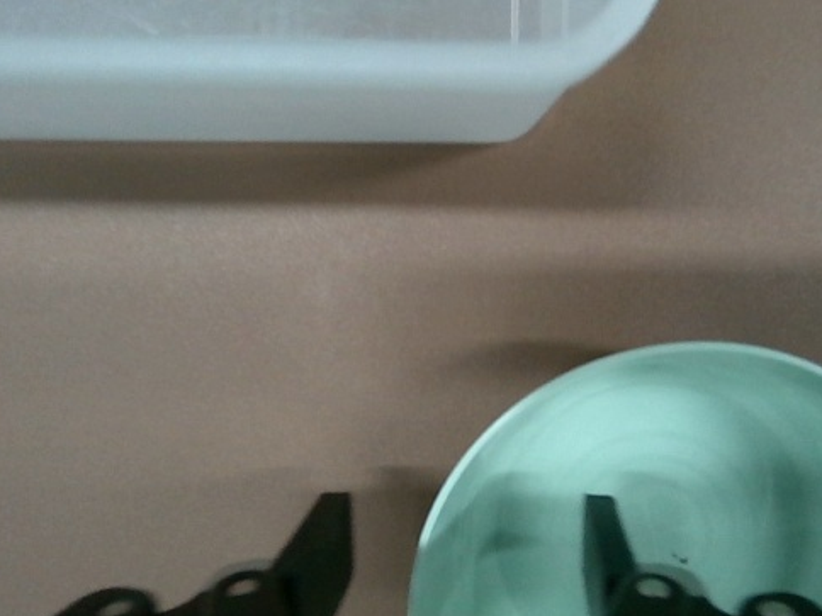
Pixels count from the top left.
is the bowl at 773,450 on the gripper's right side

yes

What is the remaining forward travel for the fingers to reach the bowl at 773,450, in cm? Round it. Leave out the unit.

1

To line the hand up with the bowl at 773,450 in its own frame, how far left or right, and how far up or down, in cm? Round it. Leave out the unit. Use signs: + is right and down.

(8, -2)

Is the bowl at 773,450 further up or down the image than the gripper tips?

up

